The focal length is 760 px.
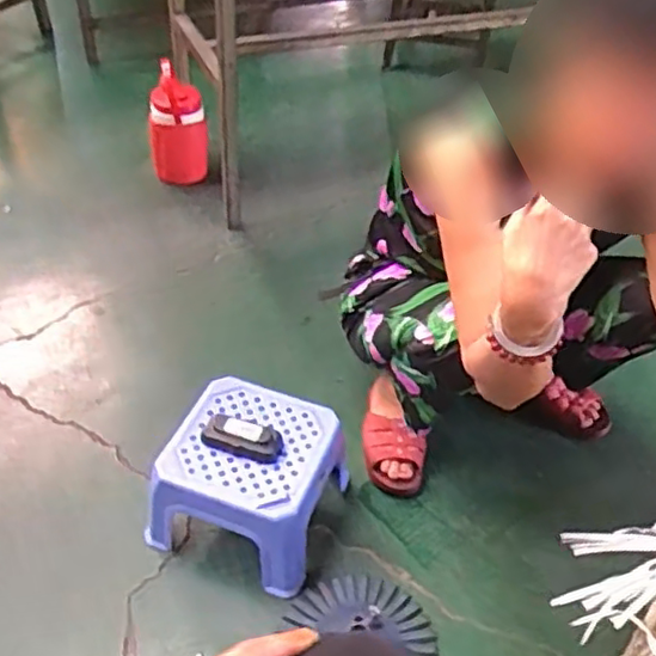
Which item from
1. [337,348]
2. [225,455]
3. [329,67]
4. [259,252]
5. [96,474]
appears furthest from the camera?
[329,67]

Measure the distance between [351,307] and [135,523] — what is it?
46.2cm

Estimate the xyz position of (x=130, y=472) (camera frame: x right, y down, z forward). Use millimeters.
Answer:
(-310, 228, 1210)

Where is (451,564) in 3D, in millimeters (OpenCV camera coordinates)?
(184, 353, 1138)

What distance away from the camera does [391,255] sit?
1.194 metres

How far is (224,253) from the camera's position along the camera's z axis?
161.2cm

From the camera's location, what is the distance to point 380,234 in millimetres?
1197

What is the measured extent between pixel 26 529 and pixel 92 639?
0.196 m

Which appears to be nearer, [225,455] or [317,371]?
[225,455]

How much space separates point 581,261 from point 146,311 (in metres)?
1.015

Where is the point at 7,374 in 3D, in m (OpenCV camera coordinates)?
(-0.575, 0.083, 1.382)

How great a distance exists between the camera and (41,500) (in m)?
1.162

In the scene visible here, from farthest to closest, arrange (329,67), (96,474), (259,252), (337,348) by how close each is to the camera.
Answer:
(329,67)
(259,252)
(337,348)
(96,474)

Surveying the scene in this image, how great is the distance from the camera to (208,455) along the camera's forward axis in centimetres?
105.1

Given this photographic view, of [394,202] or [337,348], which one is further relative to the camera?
[337,348]

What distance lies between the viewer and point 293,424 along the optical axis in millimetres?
1111

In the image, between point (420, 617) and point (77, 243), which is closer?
point (420, 617)

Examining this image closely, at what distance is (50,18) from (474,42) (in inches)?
49.75

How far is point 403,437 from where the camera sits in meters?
1.248

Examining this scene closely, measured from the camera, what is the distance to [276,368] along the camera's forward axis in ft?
4.915

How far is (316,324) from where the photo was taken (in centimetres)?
151.0

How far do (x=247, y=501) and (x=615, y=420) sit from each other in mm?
673

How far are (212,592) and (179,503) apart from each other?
13.9 cm
